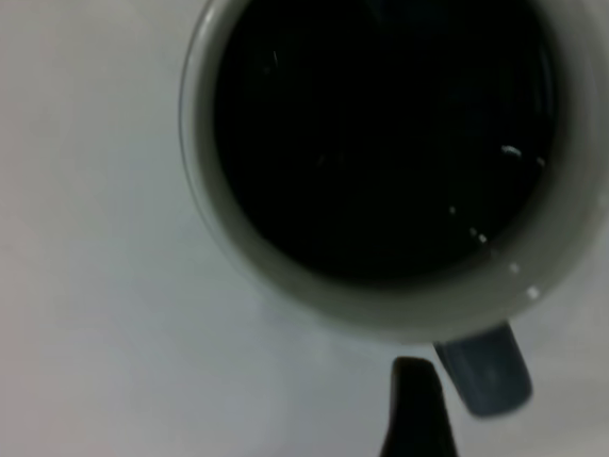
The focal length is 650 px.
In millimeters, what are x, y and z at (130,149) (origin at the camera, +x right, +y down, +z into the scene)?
(-58, -26, 217)

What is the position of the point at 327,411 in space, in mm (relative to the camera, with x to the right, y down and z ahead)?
(9, 68, 242)

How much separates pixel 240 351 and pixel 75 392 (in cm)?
6.2

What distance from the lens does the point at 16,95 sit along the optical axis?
21.2 cm

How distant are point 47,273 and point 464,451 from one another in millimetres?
166

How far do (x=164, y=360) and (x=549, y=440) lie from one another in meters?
0.147

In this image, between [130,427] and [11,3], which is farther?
[130,427]

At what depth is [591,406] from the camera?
0.243m

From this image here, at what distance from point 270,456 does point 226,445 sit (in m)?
0.017

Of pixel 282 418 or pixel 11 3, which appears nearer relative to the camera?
pixel 11 3

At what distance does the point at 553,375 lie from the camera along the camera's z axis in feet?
0.786

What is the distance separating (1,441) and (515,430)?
191mm

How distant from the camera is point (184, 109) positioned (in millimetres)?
213

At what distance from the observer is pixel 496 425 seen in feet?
0.802

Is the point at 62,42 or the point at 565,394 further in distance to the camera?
the point at 565,394

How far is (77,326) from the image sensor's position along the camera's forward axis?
0.761 ft

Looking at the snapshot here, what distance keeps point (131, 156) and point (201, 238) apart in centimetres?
3.6

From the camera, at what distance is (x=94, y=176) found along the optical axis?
0.219 m

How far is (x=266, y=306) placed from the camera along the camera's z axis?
23.2 centimetres

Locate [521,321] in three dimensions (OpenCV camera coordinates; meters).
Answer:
(0.078, 0.033, 0.234)

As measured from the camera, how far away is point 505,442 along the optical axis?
246 millimetres
